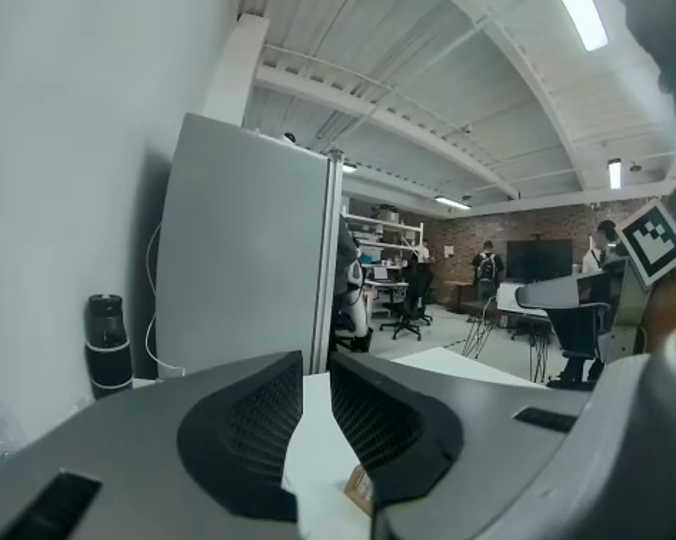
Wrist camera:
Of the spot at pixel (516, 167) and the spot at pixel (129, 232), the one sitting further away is the spot at pixel (516, 167).
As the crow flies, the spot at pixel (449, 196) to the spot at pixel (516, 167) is 1.59 m.
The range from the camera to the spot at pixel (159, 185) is 0.59 m.
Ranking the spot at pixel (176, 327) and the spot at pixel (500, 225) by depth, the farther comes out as the spot at pixel (500, 225).
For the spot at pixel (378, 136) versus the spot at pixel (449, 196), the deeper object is the spot at pixel (449, 196).
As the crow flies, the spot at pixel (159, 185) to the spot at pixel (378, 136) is 3.10 m.
